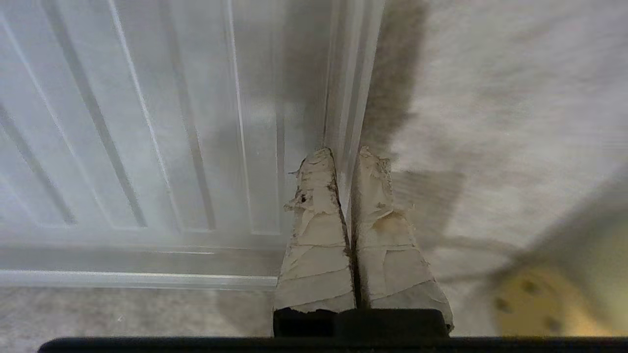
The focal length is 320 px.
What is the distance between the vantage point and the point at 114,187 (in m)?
0.14

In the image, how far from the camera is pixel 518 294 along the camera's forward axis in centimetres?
18.0

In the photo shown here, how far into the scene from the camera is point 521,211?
159mm

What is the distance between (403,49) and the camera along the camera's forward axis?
0.349 feet

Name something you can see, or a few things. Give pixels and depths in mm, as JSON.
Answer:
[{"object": "blurry yellow die", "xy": [535, 303], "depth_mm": 170}]

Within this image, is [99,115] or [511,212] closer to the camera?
[99,115]

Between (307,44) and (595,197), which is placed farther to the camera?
(595,197)

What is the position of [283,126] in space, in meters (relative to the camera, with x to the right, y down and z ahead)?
(-0.012, -0.020, 0.123)

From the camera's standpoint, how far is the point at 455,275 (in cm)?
19.4

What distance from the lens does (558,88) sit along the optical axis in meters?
0.12

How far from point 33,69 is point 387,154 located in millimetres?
133

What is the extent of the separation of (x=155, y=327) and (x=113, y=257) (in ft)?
0.26

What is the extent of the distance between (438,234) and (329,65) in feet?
0.36

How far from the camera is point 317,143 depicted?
5.05 inches

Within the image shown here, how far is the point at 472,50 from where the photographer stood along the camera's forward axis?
0.11 m

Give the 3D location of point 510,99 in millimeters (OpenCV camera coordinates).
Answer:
(75, -30, 119)

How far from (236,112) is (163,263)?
0.10 metres

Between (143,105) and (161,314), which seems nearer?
(143,105)
